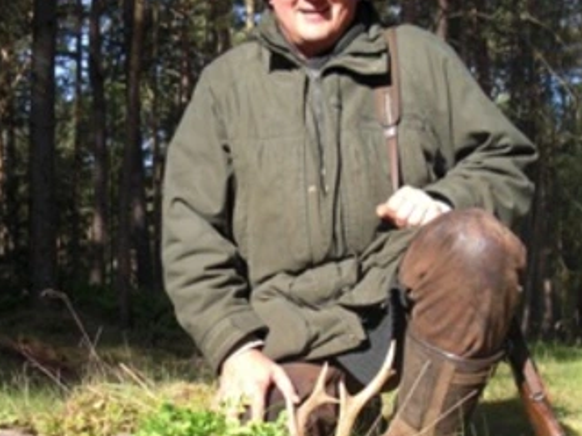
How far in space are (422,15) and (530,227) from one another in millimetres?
6400

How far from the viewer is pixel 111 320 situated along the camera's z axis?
1648 centimetres

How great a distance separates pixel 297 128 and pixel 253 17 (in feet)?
60.7

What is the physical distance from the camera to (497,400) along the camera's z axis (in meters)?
6.09

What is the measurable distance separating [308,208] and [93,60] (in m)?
14.9

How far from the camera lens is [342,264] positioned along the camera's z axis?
12.4 ft

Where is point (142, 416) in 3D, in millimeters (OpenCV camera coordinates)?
(-582, 782, 3851)

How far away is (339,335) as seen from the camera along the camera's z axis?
3690mm

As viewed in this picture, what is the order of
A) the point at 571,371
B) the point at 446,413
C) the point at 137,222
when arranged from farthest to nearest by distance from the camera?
the point at 137,222
the point at 571,371
the point at 446,413

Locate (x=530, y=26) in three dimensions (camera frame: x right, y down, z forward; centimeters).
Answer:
(453, -364, 1934)

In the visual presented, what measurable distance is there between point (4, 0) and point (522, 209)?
23988 mm

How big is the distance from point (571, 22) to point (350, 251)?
84.7ft

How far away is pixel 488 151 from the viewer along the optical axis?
3.90m

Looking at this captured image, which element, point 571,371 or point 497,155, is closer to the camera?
point 497,155

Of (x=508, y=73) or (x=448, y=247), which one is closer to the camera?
(x=448, y=247)

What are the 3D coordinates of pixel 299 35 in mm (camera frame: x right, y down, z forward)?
(30, -697, 3838)

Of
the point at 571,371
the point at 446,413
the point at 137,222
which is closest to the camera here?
the point at 446,413

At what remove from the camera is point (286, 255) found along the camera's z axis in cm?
382

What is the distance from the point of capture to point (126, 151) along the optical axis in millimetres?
17816

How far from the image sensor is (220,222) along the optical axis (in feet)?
12.9

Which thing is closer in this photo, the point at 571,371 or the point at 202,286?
the point at 202,286

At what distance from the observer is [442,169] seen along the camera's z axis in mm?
4019

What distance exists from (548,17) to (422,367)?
22.1 m
